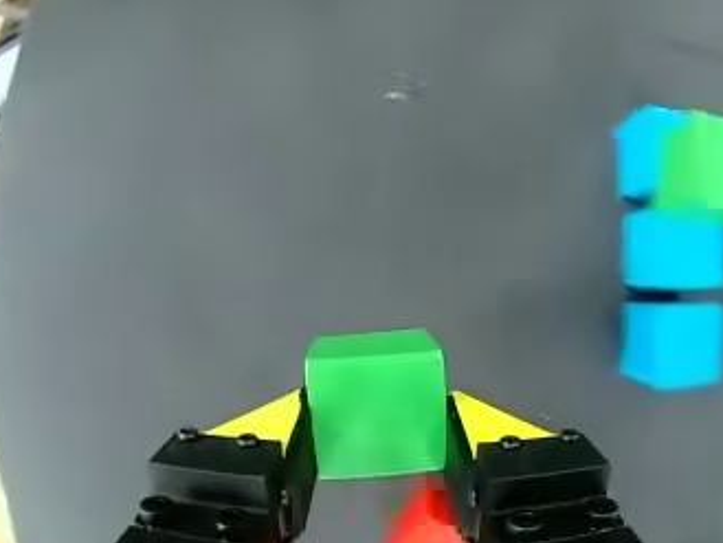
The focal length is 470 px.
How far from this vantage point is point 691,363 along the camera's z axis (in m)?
0.133

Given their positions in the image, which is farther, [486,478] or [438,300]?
[438,300]

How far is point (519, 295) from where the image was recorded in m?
0.169

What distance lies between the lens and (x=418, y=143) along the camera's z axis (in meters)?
0.173

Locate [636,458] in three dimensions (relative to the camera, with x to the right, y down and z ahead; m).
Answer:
(0.116, 0.084, 0.164)

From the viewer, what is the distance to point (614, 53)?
0.165 metres

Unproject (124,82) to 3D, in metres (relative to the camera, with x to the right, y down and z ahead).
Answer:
(-0.115, -0.086, 0.187)

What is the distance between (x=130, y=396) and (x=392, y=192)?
14.5 cm

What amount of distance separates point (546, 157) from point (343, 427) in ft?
0.423

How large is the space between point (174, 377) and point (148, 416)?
25 millimetres

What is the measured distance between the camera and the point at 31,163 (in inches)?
7.58

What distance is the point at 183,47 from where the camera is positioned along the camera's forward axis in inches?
7.23

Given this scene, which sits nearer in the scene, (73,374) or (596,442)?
(596,442)

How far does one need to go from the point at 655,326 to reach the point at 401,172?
0.367 ft

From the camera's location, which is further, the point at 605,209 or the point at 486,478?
the point at 605,209

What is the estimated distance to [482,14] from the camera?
17.1 cm

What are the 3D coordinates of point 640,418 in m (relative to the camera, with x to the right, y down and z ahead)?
(0.115, 0.065, 0.164)

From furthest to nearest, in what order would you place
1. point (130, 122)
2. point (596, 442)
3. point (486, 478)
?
point (130, 122)
point (596, 442)
point (486, 478)

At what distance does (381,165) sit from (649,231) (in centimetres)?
10.5

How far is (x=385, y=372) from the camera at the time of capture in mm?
101

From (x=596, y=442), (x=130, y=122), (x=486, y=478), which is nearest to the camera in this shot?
(x=486, y=478)

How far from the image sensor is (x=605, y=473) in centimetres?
7.2

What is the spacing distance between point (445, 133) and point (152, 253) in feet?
0.428
